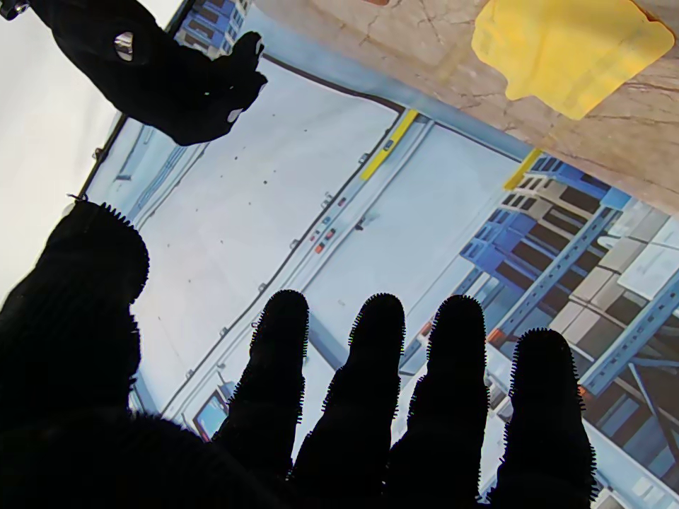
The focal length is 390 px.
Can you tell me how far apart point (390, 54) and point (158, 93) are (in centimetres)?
41.5

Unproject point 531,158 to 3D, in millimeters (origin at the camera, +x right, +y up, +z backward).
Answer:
(258, 129, -528)

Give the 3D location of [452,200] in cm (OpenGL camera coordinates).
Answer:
(16.2, 7.7, -56.3)

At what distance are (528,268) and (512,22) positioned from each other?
27.3 centimetres

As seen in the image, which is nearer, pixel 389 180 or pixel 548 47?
pixel 548 47

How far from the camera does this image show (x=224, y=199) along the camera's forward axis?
2.765 ft

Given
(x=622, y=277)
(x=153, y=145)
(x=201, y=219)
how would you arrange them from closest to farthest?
1. (x=622, y=277)
2. (x=201, y=219)
3. (x=153, y=145)

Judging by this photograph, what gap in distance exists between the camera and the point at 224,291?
731 millimetres

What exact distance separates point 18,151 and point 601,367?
1.900 m

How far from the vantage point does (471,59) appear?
432mm

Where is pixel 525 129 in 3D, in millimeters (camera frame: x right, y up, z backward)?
(231, 156, -491)

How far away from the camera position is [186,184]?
948 mm

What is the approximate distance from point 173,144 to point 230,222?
1.360 feet

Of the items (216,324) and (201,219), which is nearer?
(216,324)

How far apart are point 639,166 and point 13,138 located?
1.865 metres

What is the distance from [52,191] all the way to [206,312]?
4.411 ft

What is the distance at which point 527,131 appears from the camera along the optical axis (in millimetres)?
493

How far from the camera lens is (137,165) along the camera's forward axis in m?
1.123

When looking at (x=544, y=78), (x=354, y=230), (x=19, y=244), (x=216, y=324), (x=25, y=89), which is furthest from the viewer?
(x=19, y=244)

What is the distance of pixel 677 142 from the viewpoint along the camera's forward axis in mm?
311

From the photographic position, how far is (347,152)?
27.56 inches

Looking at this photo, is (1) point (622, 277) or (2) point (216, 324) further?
(2) point (216, 324)

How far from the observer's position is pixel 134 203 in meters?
1.054
